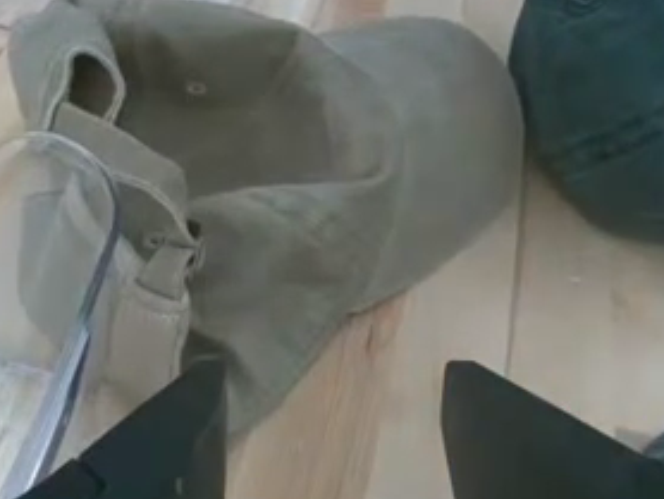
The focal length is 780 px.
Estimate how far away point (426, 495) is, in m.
0.272
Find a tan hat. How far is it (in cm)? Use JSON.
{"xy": [309, 151], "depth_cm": 31.5}
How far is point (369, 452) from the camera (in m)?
0.280
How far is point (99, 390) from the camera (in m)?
0.282
